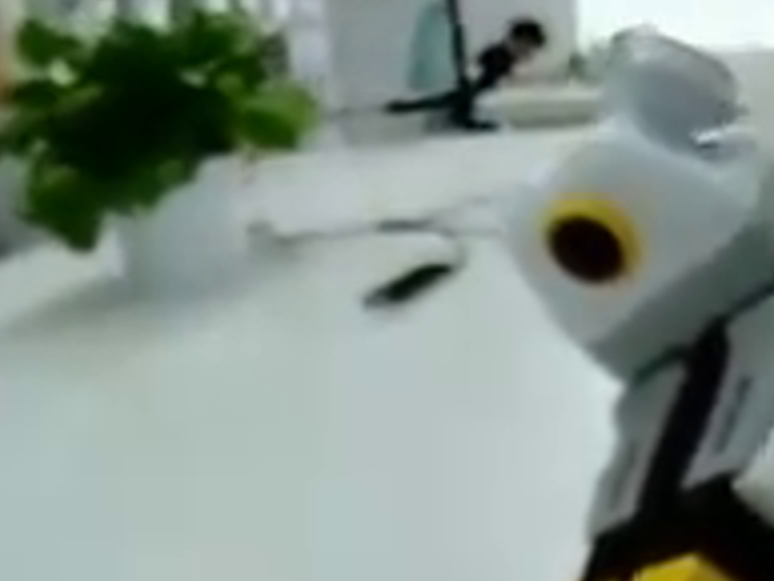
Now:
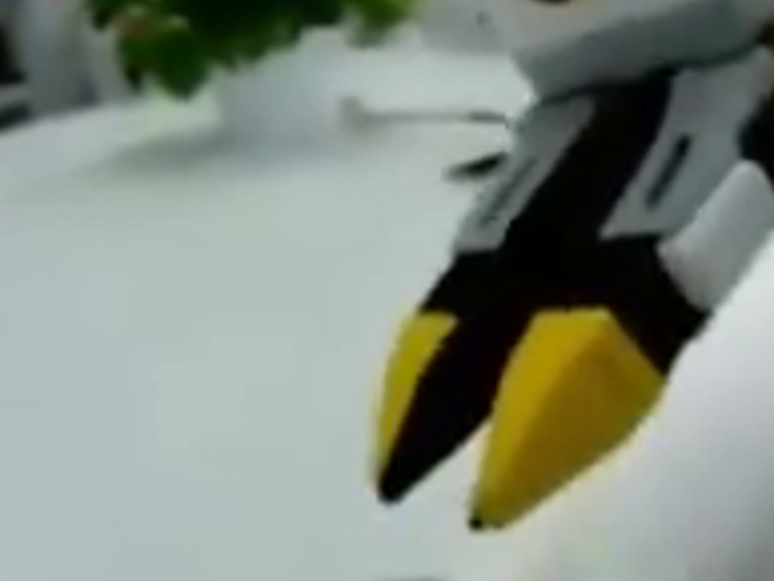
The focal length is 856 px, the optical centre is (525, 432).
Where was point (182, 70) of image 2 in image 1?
[79, 221]
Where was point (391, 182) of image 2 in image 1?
[314, 314]
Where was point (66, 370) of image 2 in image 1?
out of view
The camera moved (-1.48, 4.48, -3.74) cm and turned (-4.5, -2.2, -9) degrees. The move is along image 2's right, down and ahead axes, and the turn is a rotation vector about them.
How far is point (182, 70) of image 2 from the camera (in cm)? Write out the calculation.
In image 1: (79, 221)
Lens distortion: too large to triangulate
Depth ~ 76.0 cm
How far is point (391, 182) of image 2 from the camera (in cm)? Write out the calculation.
In image 1: (314, 314)
Lens distortion: too large to triangulate
Depth ~ 70.3 cm
